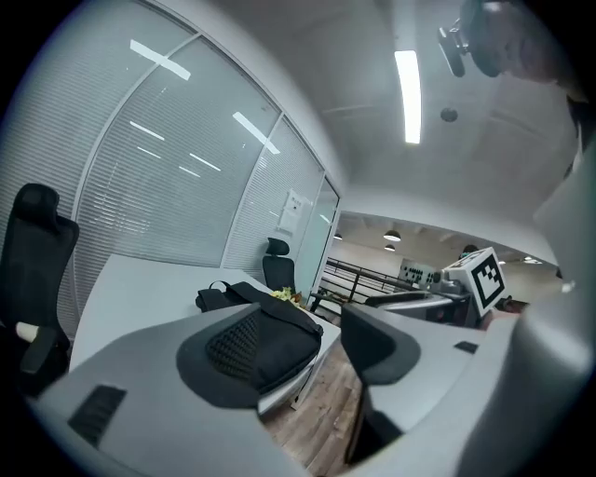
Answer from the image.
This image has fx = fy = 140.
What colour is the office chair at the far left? Black
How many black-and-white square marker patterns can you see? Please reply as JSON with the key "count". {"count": 1}
Which sits in front relative to the camera, the backpack @ x=270, y=306 or pixel x=297, y=149? Format: JSON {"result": "backpack @ x=270, y=306"}
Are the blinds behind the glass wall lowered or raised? Lowered
